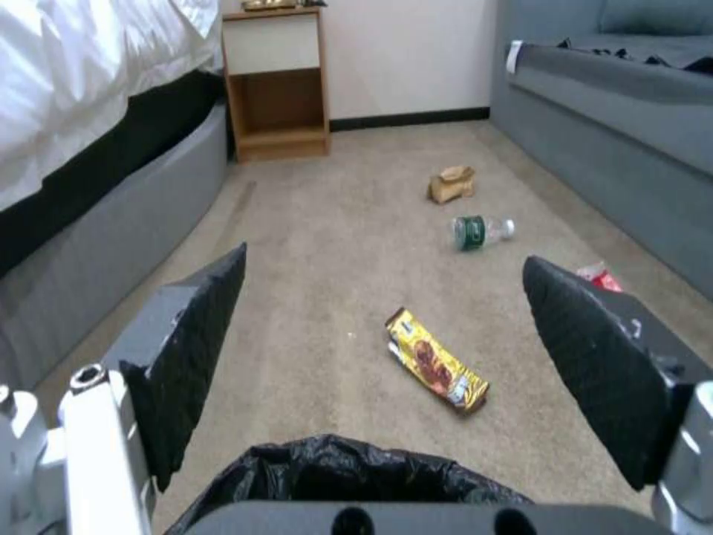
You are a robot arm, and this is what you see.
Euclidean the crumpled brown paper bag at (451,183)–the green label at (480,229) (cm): 29
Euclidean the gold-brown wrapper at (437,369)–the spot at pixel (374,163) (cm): 94
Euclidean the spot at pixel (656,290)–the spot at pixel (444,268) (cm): 44
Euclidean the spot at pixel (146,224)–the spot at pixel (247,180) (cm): 54
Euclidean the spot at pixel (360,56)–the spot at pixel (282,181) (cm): 70
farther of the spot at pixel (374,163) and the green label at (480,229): spot at pixel (374,163)
